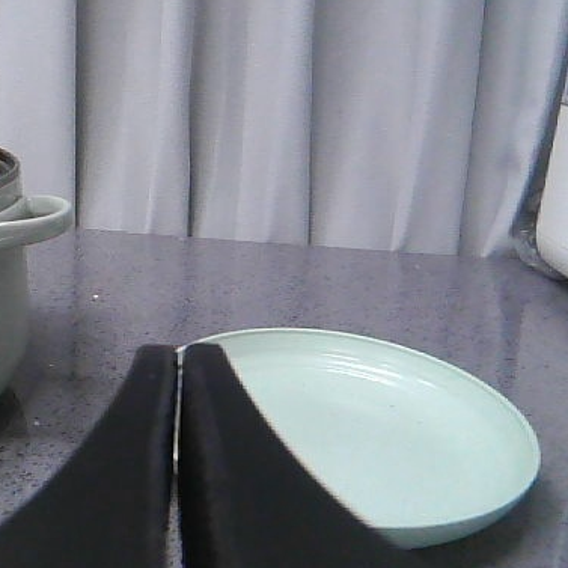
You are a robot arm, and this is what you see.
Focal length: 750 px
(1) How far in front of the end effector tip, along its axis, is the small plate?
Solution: Approximately 8.8 inches.
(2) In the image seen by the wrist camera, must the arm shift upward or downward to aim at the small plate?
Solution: Down.
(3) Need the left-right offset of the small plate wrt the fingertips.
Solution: 4.9 inches right.
